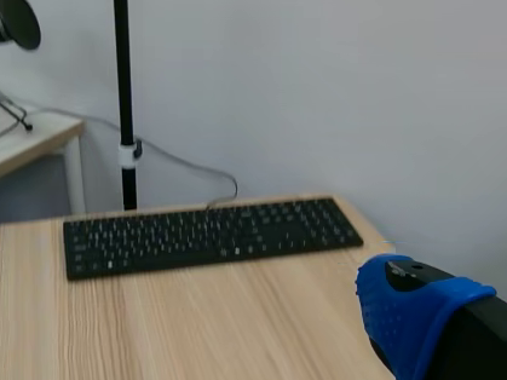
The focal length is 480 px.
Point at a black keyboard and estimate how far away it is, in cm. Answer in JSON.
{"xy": [103, 247], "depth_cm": 61.7}
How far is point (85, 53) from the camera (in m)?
0.86
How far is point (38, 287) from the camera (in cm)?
57.3
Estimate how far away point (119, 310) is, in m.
0.55
